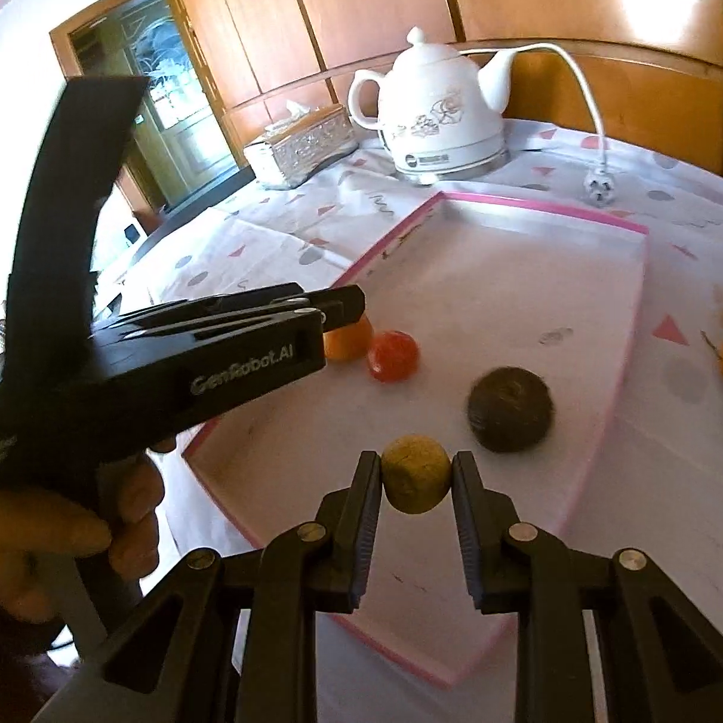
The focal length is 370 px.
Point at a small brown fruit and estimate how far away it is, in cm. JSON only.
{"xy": [415, 481], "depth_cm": 11.1}
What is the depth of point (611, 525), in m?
0.140
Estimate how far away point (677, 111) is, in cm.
26.1
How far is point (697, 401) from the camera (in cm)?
16.5
